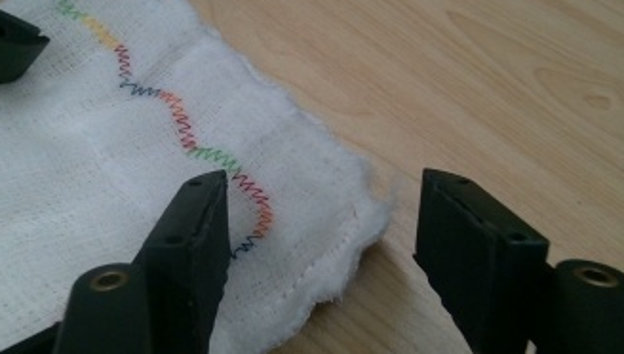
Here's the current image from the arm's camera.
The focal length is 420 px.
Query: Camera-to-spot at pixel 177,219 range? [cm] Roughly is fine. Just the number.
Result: 7
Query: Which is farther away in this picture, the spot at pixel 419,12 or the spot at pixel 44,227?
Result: spot at pixel 419,12
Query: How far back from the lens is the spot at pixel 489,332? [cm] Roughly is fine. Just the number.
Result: 7
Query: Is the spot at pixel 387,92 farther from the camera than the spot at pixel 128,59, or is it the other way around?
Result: spot at pixel 387,92
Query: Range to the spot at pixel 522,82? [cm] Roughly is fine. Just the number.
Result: 15
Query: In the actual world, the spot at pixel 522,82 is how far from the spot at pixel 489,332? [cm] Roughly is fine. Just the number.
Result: 11
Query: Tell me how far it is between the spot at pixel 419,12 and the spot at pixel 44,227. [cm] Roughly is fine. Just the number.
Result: 15
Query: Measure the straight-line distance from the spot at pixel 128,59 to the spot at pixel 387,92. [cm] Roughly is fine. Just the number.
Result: 8
